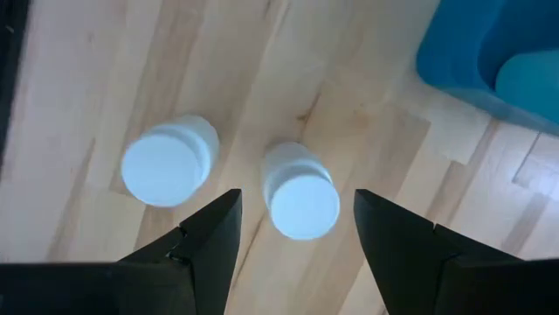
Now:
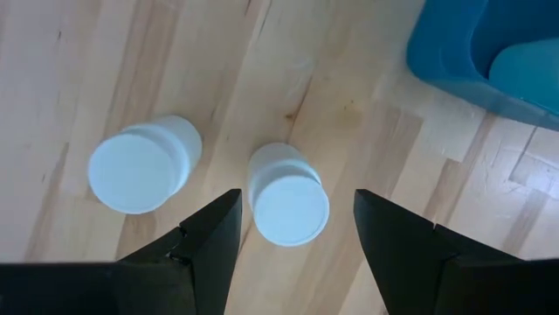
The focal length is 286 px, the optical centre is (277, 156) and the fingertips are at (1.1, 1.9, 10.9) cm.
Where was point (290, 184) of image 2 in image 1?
[303, 182]
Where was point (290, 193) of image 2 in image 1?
[303, 191]
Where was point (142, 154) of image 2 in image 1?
[170, 153]
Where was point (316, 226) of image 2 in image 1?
[328, 222]
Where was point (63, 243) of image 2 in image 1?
[87, 232]
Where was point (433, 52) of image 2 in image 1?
[442, 61]
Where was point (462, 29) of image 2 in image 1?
[469, 42]
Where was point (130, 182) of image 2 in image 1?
[159, 178]
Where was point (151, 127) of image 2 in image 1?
[176, 126]
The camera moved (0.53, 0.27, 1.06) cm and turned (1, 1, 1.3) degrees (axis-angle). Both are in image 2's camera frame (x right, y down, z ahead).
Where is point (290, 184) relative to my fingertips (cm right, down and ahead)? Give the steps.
Match in image 1: (303, 182)
Lens distortion: small
Without the rotation = (303, 182) rotated by (-1, -1, -1.3) degrees = (299, 186)
Parallax in x = 299 − 290 = 9 px, too small to triangulate
Estimated depth ≈ 12.3 cm
Right of the camera = (x − centre x) × depth / focal length = (290 − 277) × 12.3 / 286 = 0.6 cm
Down from the camera = (y − centre y) × depth / focal length = (184 − 156) × 12.3 / 286 = 1.2 cm
From the fingertips = (right, down, depth) − fingertips = (0.6, 1.2, 12.3) − (1.1, 1.9, 10.9) = (-0.5, -0.7, 1.4) cm
Between the fingers? no
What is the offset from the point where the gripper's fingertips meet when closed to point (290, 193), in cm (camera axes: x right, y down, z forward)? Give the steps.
Match in image 1: (303, 191)
Lens distortion: small
Without the rotation = (303, 191) rotated by (-1, -1, -1.3) degrees = (299, 195)
Parallax in x = 299 − 290 = 9 px, too small to triangulate
Estimated depth ≈ 12.4 cm
Right of the camera = (x − centre x) × depth / focal length = (290 − 277) × 12.4 / 286 = 0.6 cm
Down from the camera = (y − centre y) × depth / focal length = (193 − 156) × 12.4 / 286 = 1.6 cm
From the fingertips = (right, down, depth) − fingertips = (0.6, 1.6, 12.4) − (1.1, 1.9, 10.9) = (-0.5, -0.3, 1.5) cm
Between the fingers? maybe
